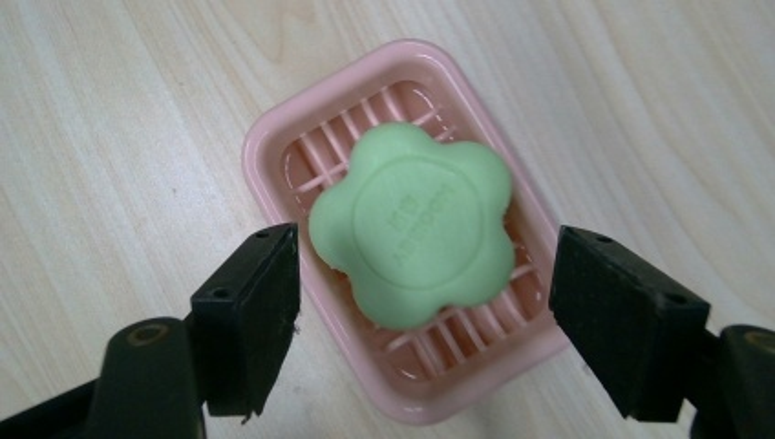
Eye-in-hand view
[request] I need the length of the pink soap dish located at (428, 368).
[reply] 12.2 centimeters
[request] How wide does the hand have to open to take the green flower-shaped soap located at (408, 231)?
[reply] 5.9 centimeters
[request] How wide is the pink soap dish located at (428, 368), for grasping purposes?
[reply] 8.6 centimeters
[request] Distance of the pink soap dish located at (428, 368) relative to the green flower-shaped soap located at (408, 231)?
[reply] 6.2 centimeters
